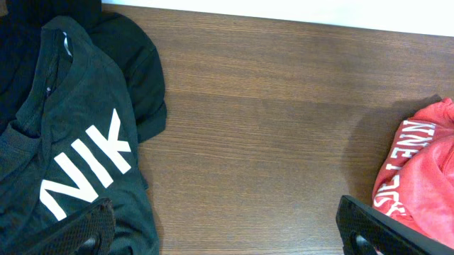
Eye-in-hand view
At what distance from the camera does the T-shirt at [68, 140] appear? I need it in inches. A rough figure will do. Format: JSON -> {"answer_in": 13}
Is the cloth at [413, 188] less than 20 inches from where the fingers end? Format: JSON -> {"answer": true}
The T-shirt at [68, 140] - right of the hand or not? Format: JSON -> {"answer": false}
